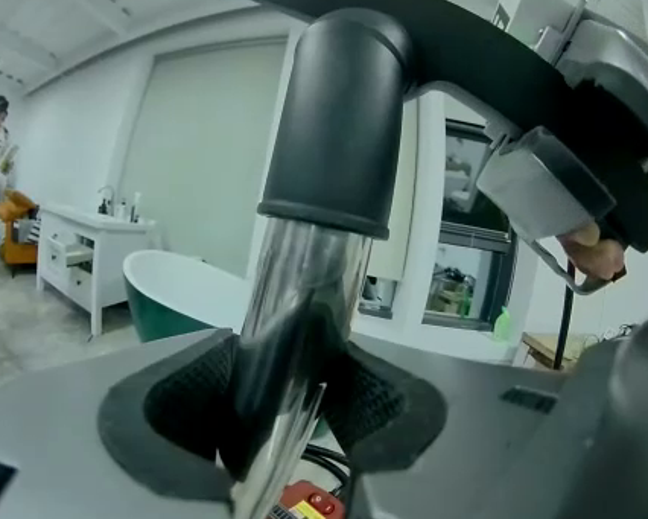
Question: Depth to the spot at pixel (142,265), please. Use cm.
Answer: 94.2 cm

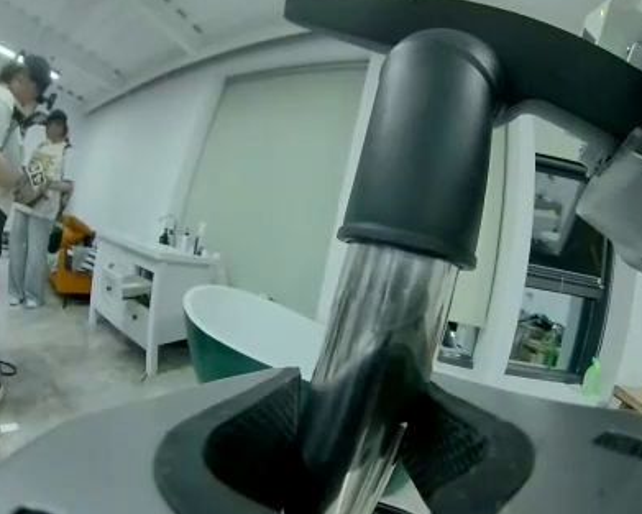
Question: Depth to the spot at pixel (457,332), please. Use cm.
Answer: 149.4 cm

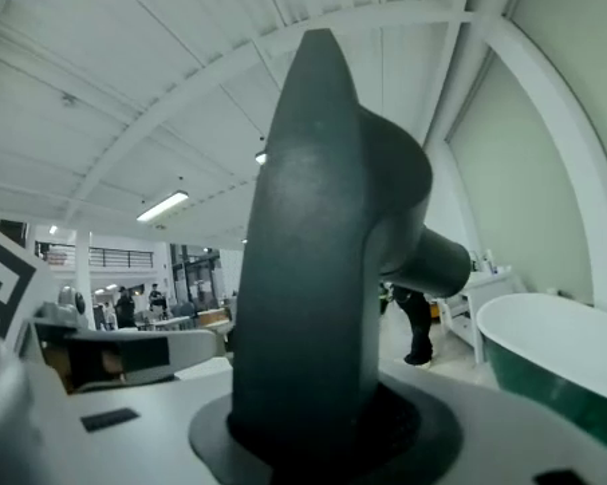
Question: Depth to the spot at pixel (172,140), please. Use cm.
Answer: 205.0 cm

